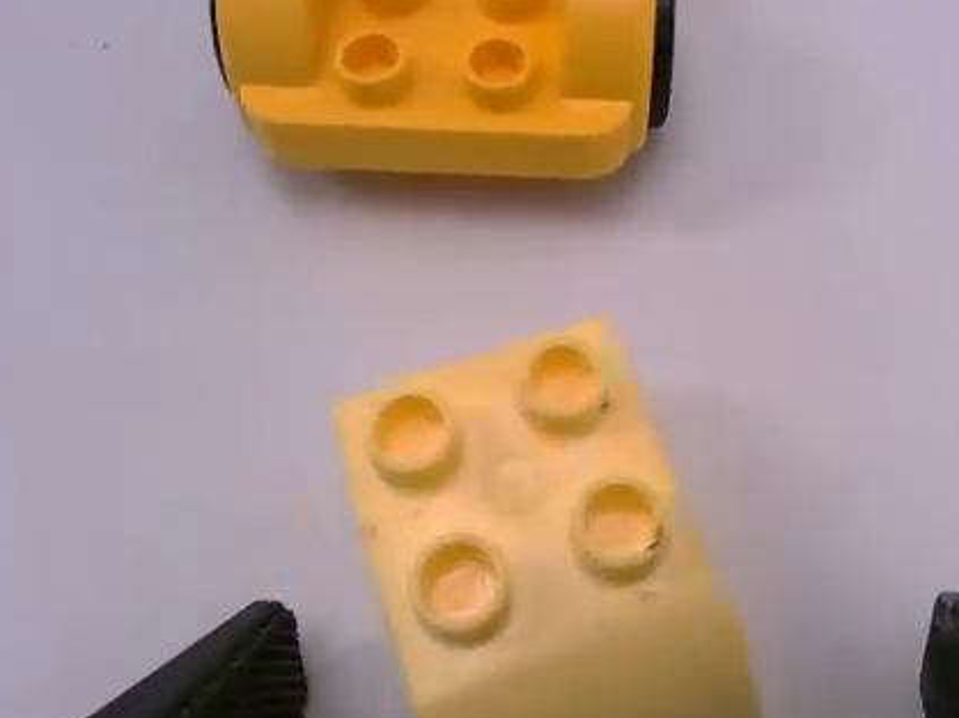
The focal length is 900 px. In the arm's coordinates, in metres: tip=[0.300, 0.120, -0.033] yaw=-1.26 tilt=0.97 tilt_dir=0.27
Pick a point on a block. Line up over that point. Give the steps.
Block: pixel (515, 489)
Going straight down, the gripper lands at: (610, 650)
Gap right in the picture ≈ -0.009 m
Gap up in the picture ≈ 0.013 m
Picture right, in the arm's axes = (cos(yaw), sin(yaw)) = (cos(-1.26), sin(-1.26)) = (0.306, -0.952)
Picture up, in the arm's axes = (-sin(yaw), cos(yaw)) = (0.952, 0.306)
Move = gap right × picture right + gap up × picture up = -0.009 × (0.306, -0.952) + 0.013 × (0.952, 0.306) = (0.010, 0.013) m
Target = tip + move = (0.300, 0.120) + (0.010, 0.013) = (0.310, 0.133) m
Distance to move = √(0.010² + 0.013²) = 0.016 m
Lined up to begin with (within 0.02 m)? 0.016 < 0.02, so yes
